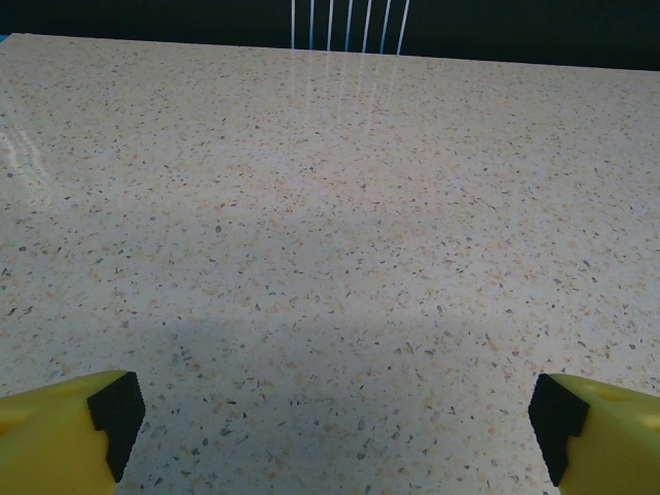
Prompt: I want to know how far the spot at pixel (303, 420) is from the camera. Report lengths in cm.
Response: 16.1 centimetres

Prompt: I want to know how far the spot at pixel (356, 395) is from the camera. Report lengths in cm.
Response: 16.9 centimetres

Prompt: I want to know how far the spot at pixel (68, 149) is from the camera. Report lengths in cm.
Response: 26.5 centimetres

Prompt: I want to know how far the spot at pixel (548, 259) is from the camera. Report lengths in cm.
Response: 23.0 centimetres

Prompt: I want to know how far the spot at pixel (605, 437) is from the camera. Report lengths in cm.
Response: 6.9 centimetres

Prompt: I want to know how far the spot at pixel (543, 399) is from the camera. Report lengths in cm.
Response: 8.7 centimetres

